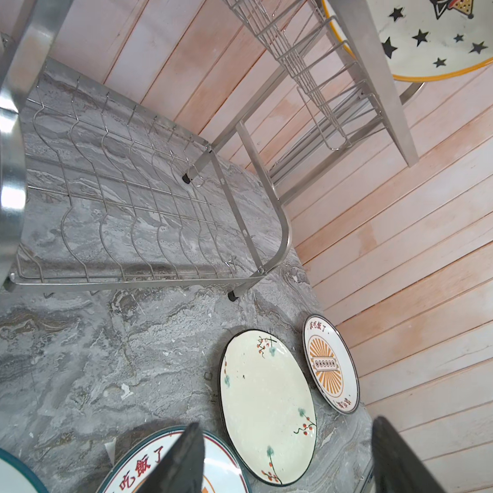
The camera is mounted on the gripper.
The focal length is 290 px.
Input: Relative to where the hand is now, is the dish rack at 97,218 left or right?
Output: left
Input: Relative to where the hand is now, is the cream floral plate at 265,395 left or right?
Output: left
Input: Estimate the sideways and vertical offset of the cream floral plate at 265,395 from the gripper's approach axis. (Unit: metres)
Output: left by 0.034 m and down by 0.266 m
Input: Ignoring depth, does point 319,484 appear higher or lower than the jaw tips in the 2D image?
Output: lower
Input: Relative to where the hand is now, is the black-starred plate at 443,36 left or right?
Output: right
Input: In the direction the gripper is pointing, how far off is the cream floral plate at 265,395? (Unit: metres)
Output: 0.243 m
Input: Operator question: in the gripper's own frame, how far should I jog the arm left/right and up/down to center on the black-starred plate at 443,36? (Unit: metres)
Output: right by 0.141 m and up by 0.142 m
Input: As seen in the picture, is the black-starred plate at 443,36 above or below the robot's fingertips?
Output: above
